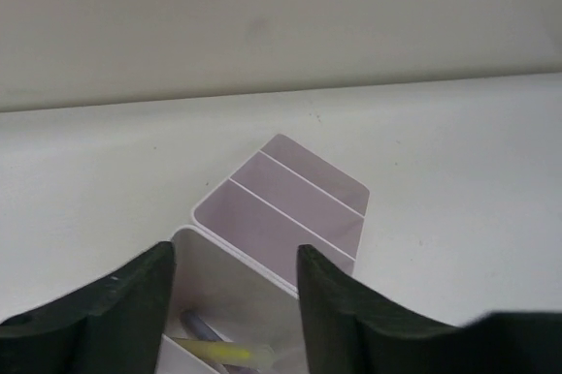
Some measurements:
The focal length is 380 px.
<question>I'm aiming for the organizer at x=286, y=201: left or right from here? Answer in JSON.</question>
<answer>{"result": "right"}</answer>
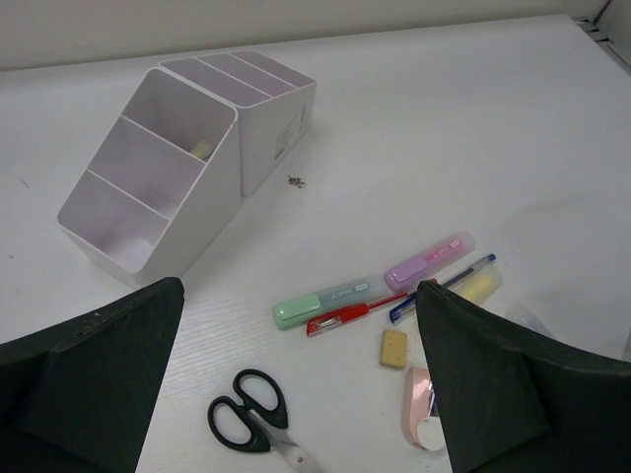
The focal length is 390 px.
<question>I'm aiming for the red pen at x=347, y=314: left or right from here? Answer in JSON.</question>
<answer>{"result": "right"}</answer>
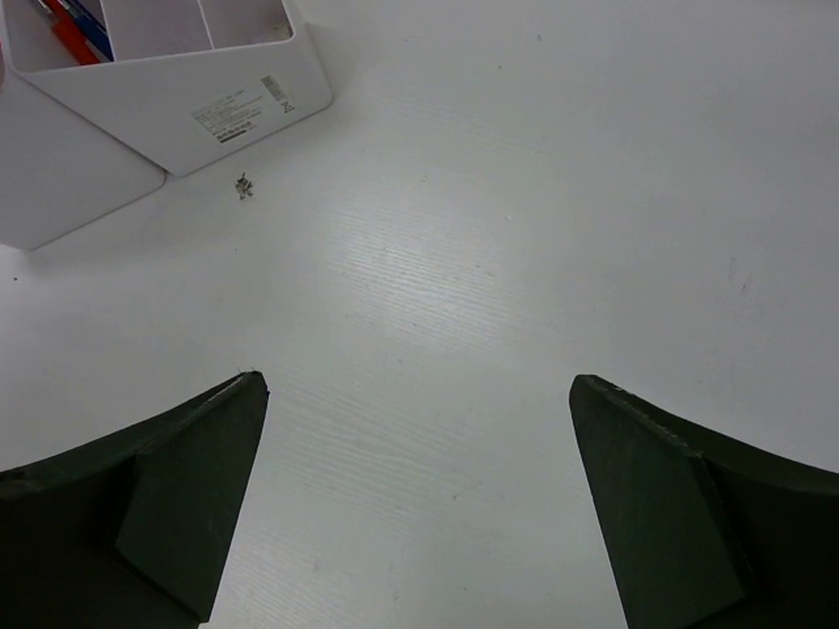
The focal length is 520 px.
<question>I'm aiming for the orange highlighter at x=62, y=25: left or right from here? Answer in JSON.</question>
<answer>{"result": "left"}</answer>
